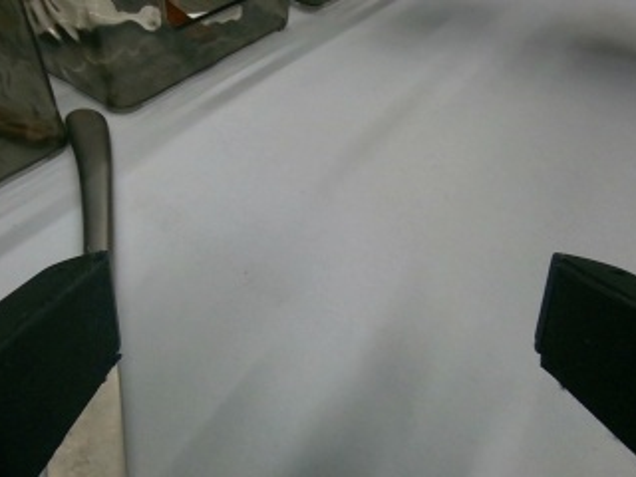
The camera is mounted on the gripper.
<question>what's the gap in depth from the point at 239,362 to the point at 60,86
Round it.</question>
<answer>0.07 metres</answer>
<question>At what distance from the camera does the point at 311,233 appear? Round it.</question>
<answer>0.18 metres</answer>
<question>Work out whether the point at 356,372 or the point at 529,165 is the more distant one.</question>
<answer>The point at 529,165</answer>
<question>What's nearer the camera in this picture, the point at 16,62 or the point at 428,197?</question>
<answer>The point at 16,62</answer>
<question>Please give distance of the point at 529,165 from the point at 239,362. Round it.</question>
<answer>0.19 metres</answer>
